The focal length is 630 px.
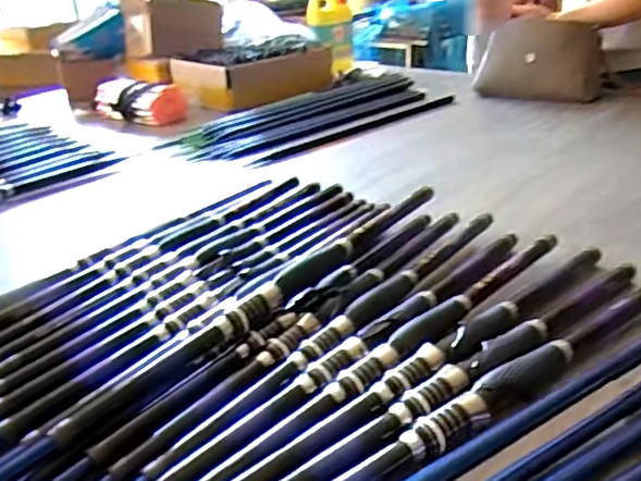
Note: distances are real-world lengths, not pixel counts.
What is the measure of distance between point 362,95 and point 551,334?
1086 millimetres

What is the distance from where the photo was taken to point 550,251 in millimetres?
734

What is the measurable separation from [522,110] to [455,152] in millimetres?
333

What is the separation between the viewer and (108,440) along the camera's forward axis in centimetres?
48.3

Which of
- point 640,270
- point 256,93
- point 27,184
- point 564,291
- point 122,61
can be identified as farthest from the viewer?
point 122,61

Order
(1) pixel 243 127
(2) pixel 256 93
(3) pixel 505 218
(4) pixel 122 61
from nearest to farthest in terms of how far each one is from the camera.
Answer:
(3) pixel 505 218, (1) pixel 243 127, (2) pixel 256 93, (4) pixel 122 61

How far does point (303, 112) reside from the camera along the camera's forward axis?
1.477 m

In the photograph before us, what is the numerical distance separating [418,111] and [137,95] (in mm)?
663

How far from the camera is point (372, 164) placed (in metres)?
1.095

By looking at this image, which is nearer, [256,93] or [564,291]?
[564,291]

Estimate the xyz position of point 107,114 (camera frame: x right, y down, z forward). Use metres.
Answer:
(-0.527, -0.311, 1.555)

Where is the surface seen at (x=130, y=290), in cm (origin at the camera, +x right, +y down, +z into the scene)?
(-21.3, 5.5, 70.3)

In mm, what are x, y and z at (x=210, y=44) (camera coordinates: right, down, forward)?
(-315, -562, 1801)

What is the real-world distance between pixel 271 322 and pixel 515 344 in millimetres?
228

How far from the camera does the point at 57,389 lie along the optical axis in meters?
0.556

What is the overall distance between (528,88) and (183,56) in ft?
2.860

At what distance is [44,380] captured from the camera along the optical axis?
1.853ft

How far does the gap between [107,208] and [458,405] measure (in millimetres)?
731

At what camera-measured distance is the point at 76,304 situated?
0.694 meters

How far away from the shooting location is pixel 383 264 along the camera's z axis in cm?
70.0

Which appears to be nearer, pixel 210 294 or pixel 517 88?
pixel 210 294

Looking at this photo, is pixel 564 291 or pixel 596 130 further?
pixel 596 130

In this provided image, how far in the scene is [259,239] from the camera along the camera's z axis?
0.791 meters
